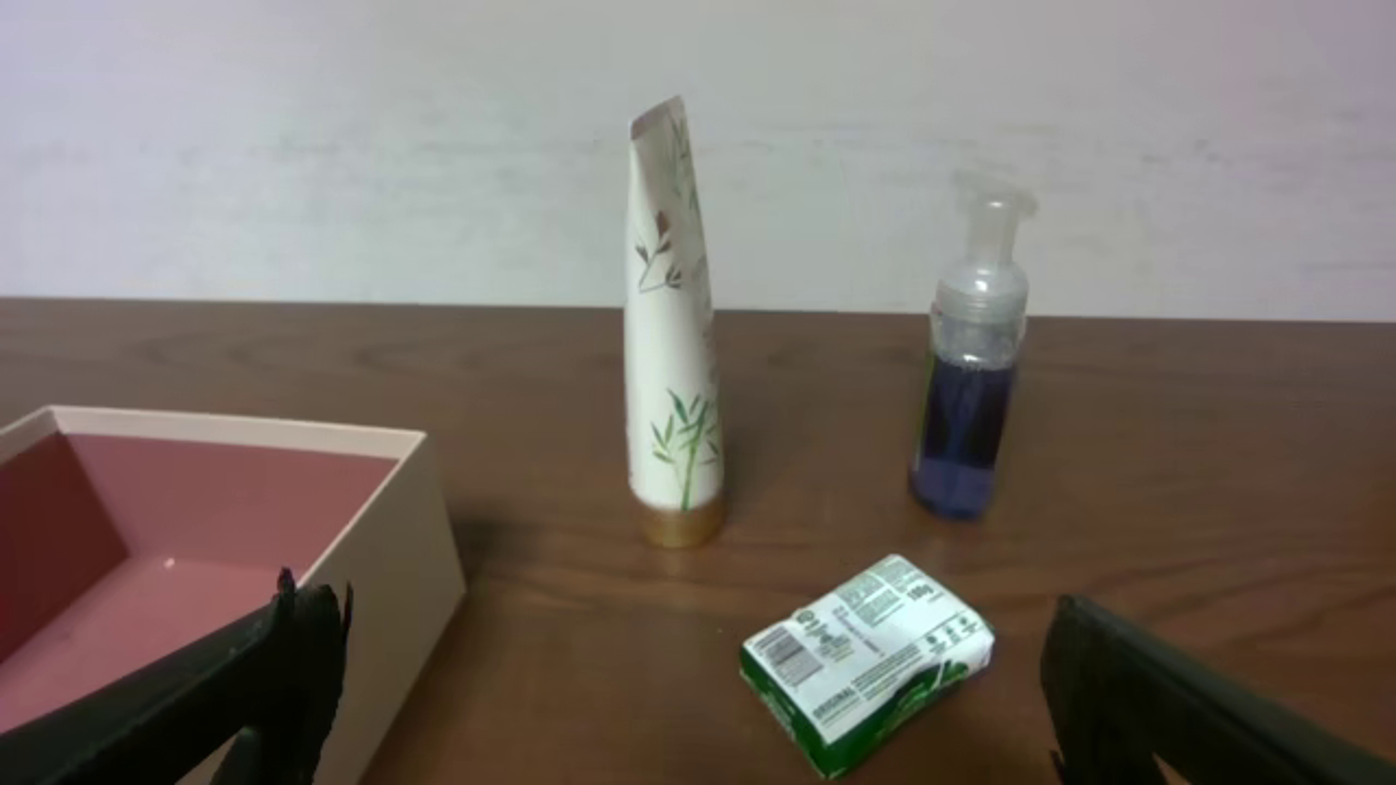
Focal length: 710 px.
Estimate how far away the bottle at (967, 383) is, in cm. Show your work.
True size: about 16.6 cm
Edges: (945, 516), (999, 191)
Apparent size = sqrt((999 - 945)^2 + (516 - 191)^2) = 329 px
Depth = focal length * true size / apparent size = 710 * 16.6 / 329 = 35.8 cm
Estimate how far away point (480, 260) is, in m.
0.63
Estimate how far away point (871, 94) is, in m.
0.53
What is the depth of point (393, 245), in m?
0.63
